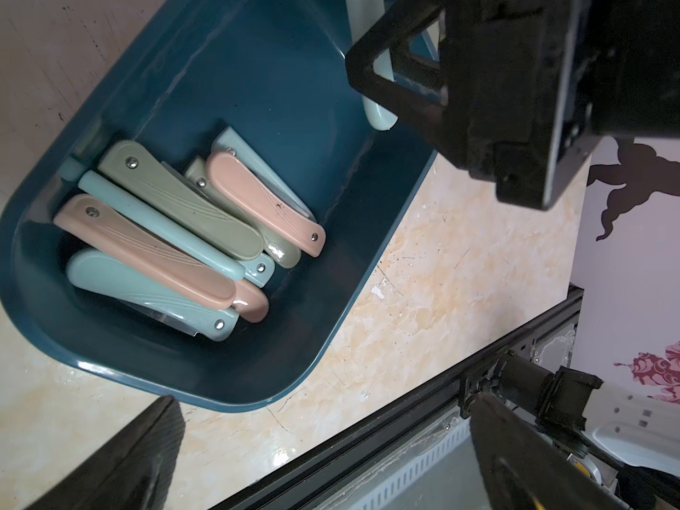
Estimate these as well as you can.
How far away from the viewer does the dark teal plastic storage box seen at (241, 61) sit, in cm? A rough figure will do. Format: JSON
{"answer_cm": 19}
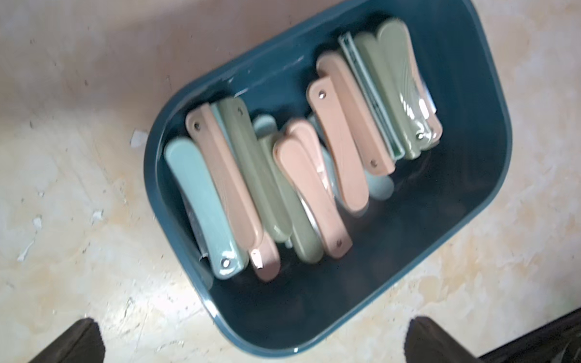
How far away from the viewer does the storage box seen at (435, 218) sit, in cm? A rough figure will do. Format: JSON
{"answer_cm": 26}
